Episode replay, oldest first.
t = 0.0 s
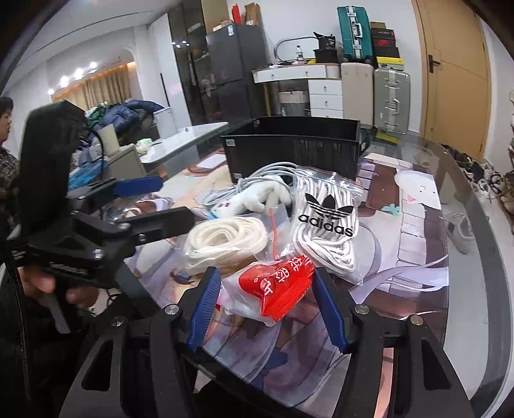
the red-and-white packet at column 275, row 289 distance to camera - 11 centimeters.
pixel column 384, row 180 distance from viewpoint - 25 centimeters.
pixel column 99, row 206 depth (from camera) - 14 centimeters.
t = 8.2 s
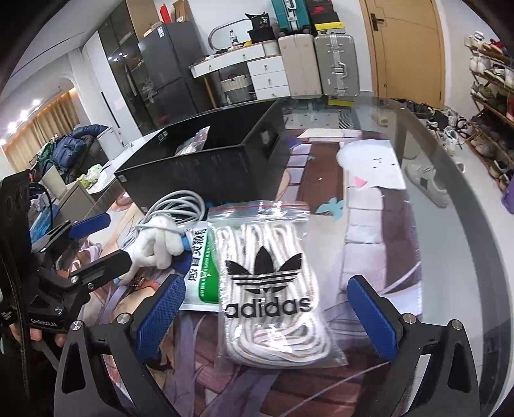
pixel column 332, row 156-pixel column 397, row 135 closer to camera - Pixel column 332, row 156.
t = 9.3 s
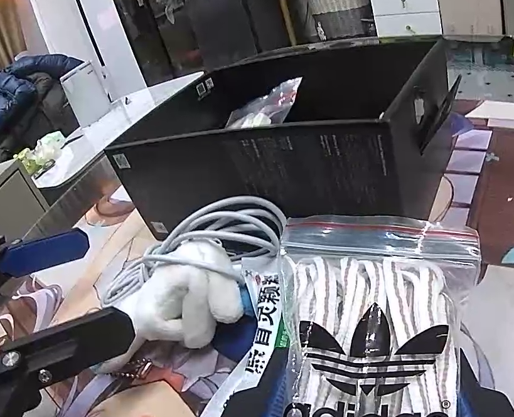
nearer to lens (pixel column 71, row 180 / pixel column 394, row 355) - Pixel column 394, row 355.
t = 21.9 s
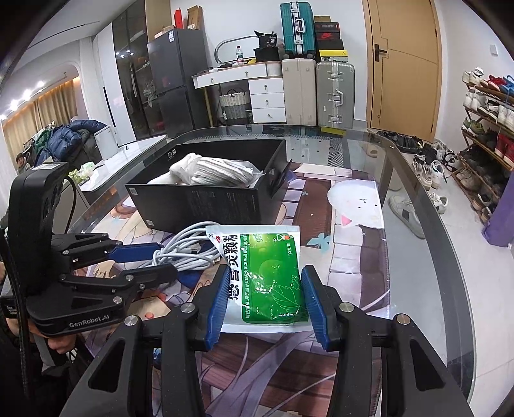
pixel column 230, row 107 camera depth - 187 centimeters.
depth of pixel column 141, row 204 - 21 centimeters.
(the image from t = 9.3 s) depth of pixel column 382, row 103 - 24 centimeters.
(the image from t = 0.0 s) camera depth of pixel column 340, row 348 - 6 centimeters.
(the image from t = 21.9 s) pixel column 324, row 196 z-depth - 26 centimeters.
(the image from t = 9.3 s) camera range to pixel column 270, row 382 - 9 centimeters.
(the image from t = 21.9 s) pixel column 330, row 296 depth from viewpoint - 8 centimeters.
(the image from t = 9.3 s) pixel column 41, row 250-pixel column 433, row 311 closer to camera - Pixel column 433, row 311.
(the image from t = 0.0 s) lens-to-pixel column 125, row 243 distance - 8 centimeters.
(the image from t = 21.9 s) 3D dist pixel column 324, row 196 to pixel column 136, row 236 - 27 centimeters.
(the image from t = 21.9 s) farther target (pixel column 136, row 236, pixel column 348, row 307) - Pixel column 136, row 236.
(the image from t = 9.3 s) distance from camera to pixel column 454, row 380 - 8 centimeters.
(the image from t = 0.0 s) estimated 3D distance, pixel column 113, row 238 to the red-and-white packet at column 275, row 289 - 10 centimeters.
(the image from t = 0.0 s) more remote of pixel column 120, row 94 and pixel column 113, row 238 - Pixel column 120, row 94.
